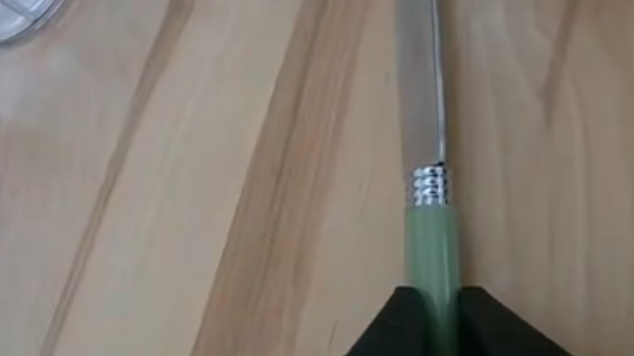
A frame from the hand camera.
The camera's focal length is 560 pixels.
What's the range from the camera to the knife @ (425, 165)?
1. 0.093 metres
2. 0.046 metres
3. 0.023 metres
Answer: 1. 0.093 metres
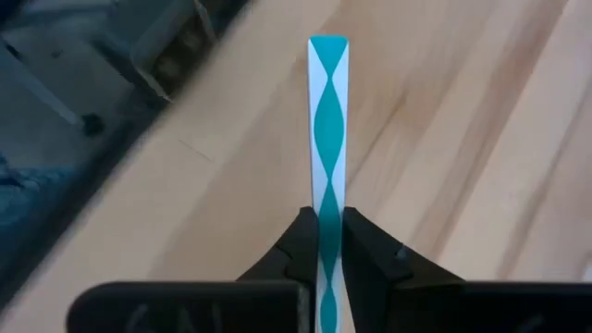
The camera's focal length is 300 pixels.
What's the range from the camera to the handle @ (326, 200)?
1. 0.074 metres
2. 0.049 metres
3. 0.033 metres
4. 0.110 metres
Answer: 4. 0.110 metres
